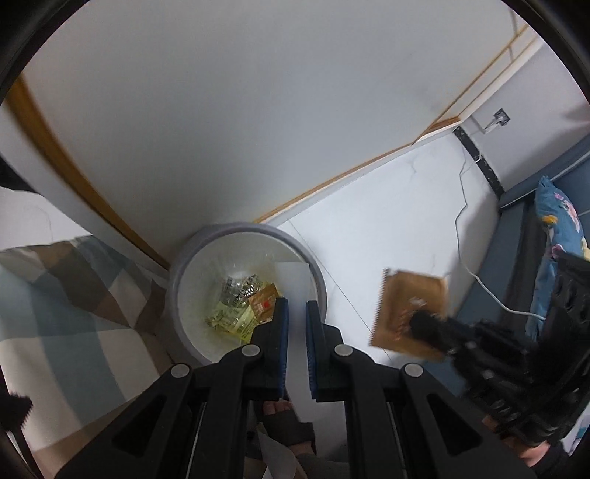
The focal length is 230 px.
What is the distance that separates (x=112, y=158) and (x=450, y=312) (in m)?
0.821

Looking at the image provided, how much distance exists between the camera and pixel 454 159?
2.818ft

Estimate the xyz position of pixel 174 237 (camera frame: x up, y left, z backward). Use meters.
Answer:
(0.019, 0.163, -0.277)

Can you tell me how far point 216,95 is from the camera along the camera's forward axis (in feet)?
0.433

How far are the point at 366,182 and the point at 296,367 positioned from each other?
0.629 meters

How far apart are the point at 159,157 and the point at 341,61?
0.194 metres

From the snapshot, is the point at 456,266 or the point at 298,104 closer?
the point at 298,104

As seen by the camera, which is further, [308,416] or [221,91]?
[221,91]

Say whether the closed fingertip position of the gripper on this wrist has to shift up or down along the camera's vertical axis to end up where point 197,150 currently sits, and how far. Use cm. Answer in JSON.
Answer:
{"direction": "up", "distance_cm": 12.4}

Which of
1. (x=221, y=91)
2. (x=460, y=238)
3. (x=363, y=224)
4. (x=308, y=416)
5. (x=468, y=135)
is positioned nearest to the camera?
(x=308, y=416)

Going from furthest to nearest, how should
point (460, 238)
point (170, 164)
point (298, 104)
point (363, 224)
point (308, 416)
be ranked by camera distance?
point (460, 238), point (363, 224), point (298, 104), point (170, 164), point (308, 416)

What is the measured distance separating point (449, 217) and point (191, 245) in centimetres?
84.9

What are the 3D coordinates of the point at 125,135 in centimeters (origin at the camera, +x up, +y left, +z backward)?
(7.7, 11.2, -10.5)

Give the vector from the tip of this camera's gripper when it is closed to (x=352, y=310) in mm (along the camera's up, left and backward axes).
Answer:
(-107, -140, -388)

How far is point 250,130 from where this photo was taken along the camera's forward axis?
200mm

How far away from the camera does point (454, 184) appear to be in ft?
2.582

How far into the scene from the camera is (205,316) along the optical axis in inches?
11.98

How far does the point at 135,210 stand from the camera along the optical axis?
0.176 m

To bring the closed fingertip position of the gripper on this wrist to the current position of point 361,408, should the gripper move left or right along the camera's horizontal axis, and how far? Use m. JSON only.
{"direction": "right", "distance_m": 0.018}

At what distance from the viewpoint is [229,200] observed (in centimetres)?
30.2

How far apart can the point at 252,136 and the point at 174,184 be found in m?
0.093

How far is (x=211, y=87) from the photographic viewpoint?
0.399 ft

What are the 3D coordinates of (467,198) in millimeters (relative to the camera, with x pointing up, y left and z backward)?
(236, -775, -779)

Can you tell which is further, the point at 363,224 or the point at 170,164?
the point at 363,224

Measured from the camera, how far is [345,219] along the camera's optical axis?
580 millimetres

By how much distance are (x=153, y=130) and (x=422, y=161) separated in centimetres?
93.1

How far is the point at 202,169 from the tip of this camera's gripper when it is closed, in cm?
16.6
